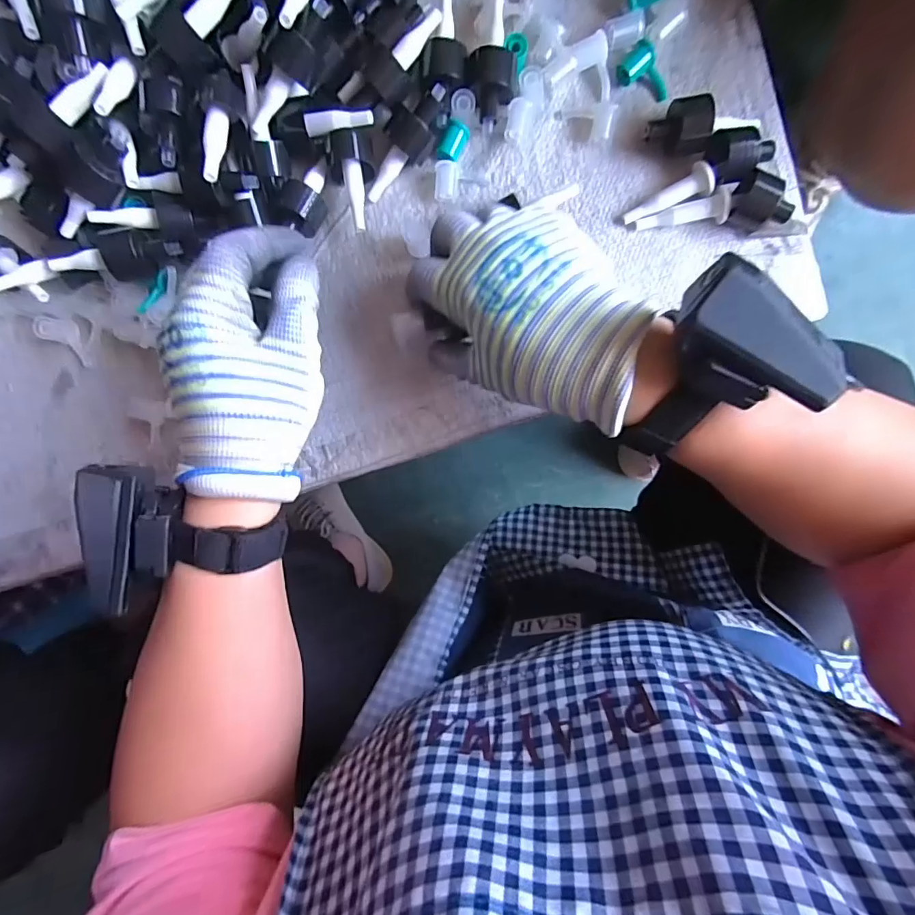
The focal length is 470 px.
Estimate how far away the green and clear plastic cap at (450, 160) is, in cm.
31.3
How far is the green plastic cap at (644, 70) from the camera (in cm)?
30.6
